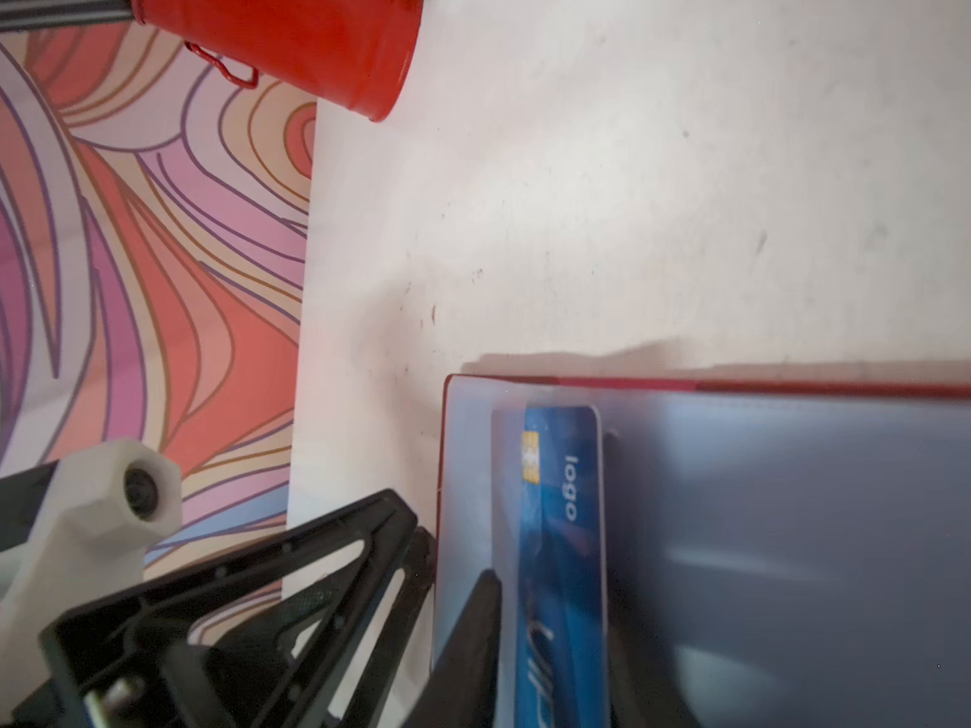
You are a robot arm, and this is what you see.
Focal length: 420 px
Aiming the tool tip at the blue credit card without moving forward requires 0.004 metres right and 0.029 metres up.
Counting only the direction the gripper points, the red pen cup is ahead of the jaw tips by 0.195 metres.
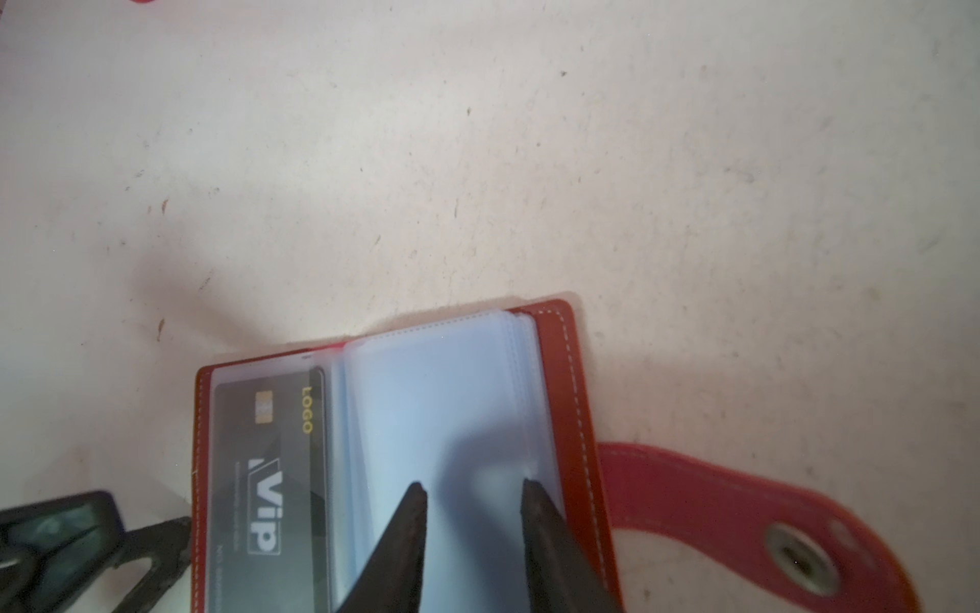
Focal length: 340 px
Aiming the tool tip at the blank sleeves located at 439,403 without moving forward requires 0.012 metres left and 0.011 metres up.
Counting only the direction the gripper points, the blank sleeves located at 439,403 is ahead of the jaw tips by 0.025 metres.
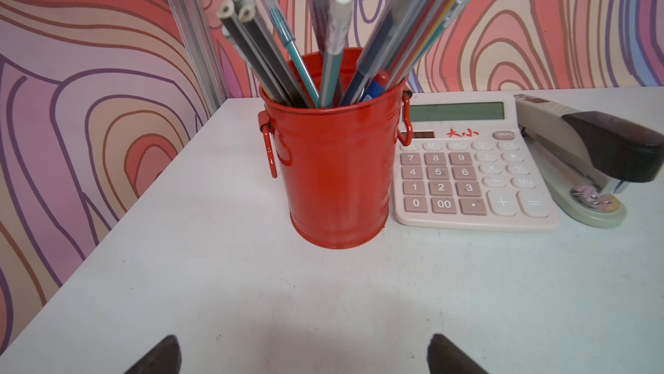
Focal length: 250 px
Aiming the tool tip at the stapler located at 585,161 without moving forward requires 0.217 metres right and 0.030 metres up.
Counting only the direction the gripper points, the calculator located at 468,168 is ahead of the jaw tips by 0.151 metres.
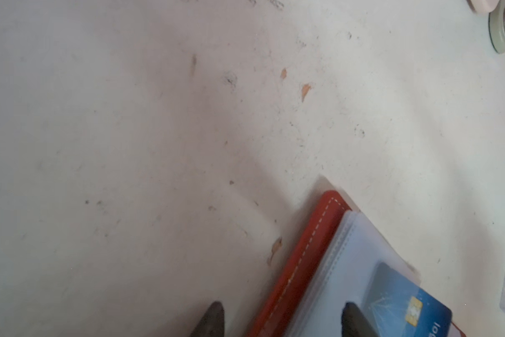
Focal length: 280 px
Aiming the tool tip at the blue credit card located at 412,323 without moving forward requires 0.061 metres right and 0.034 metres down.
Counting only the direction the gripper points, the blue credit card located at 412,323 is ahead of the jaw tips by 0.023 metres.
